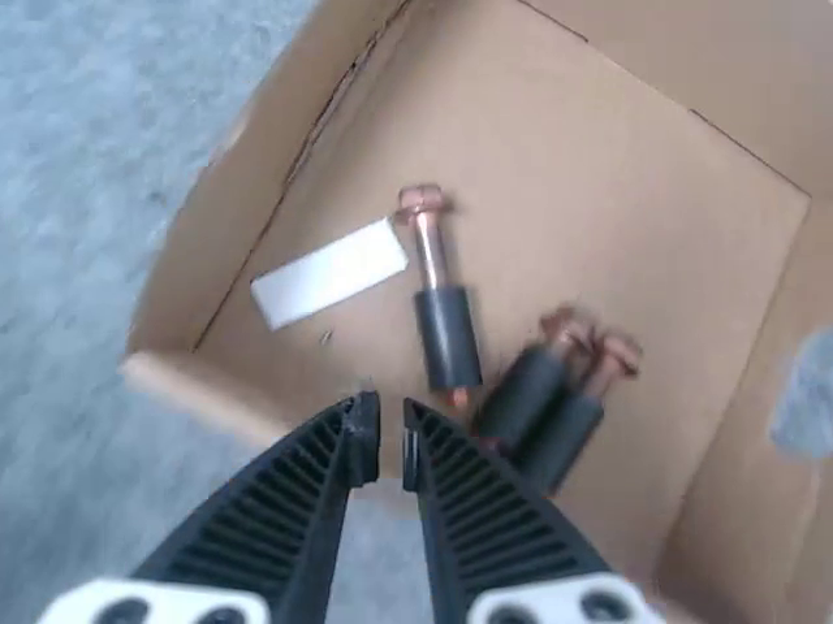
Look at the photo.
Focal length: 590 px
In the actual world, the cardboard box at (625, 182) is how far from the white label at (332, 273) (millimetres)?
Close to 119 millimetres.

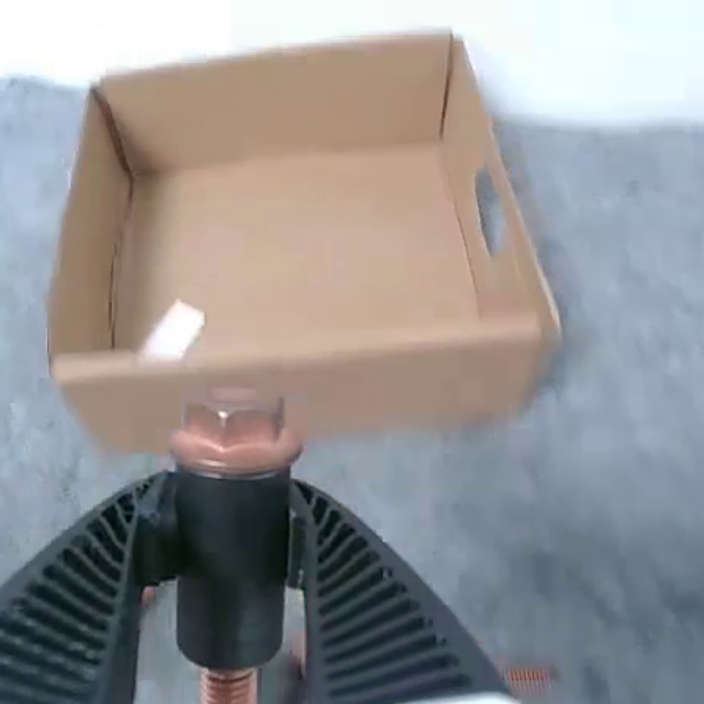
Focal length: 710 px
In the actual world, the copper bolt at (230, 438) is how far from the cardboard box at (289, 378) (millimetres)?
Close to 151 millimetres.

